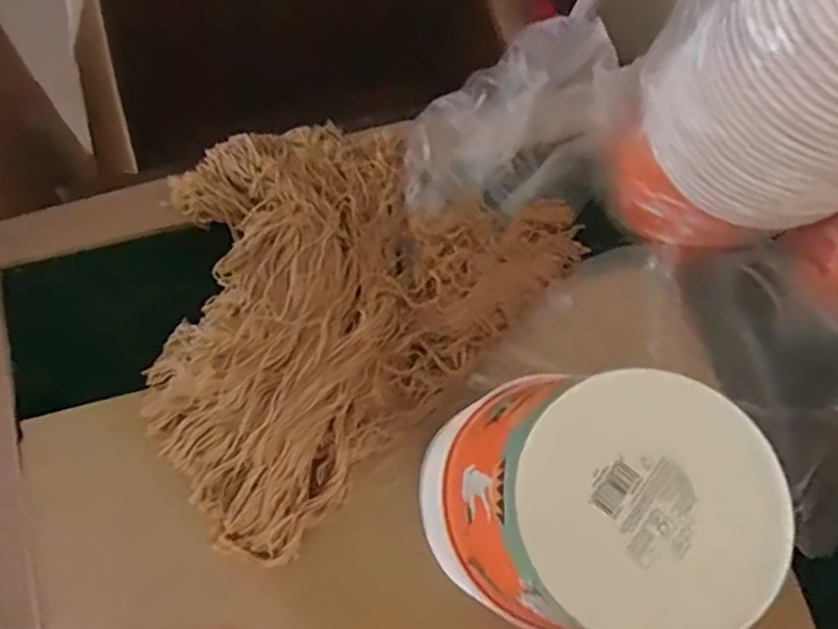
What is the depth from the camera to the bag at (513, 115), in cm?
61.3
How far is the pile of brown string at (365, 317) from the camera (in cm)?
59.0
